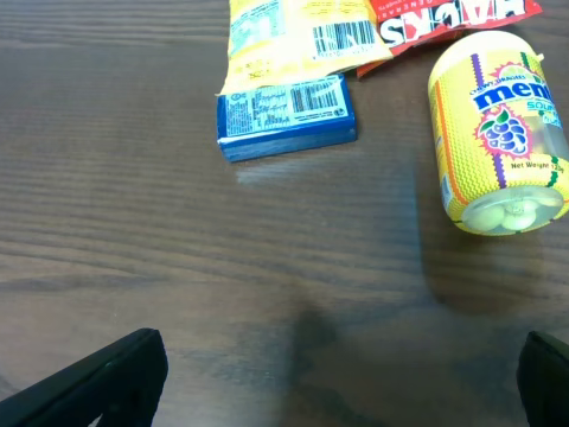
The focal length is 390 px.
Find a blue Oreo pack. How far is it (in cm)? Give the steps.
Position in the image: (286, 118)
Opposite edges: (217, 130), (351, 106)
Size in pixels = sqrt((351 - 217)**2 + (130 - 106)**2) = 136 px
Actual size ~ 7.6 cm
Depth = focal length * actual size / size in pixels = 390 * 7.6 / 136 = 21.8 cm
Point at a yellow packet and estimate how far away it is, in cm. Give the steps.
Position in the image: (300, 39)
Opposite edges: (229, 46), (387, 46)
Size in pixels = 387 - 229 = 158 px
Actual size ~ 10.2 cm
Depth = focal length * actual size / size in pixels = 390 * 10.2 / 158 = 25.2 cm
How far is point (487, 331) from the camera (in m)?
0.174
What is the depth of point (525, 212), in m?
0.161
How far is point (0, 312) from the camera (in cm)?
19.5
